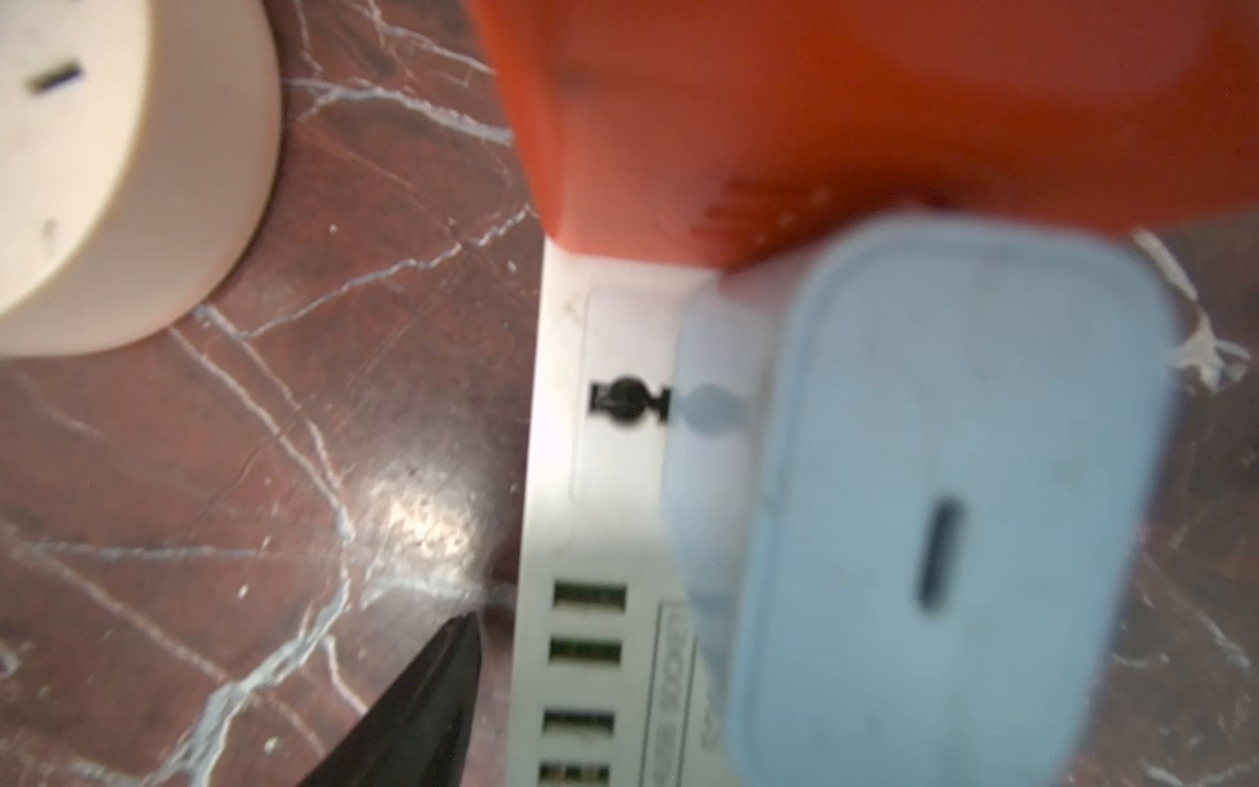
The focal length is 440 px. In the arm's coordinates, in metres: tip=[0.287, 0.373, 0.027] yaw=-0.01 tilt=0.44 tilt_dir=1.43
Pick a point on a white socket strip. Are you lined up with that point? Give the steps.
White socket strip: pixel (614, 719)
Spot straight below the gripper: (621, 640)
Error right in the picture: about -0.002 m
Error up in the picture: about -0.004 m
Picture right, in the arm's axes = (cos(yaw), sin(yaw)) = (cos(-0.01), sin(-0.01)) = (1.000, -0.010)
Picture up, in the arm's axes = (-sin(yaw), cos(yaw)) = (0.010, 1.000)
Move = error right * picture right + error up * picture up = -0.002 * (1.000, -0.010) + (-0.004) * (0.010, 1.000) = (-0.002, -0.004) m
Goal = tip + move = (0.287, 0.373) + (-0.002, -0.004) = (0.285, 0.369) m
Distance to move = sqrt((-0.002)^2 + (-0.004)^2) = 0.004 m
Lined up (within 0.02 m)? 0.004 < 0.02, so yes
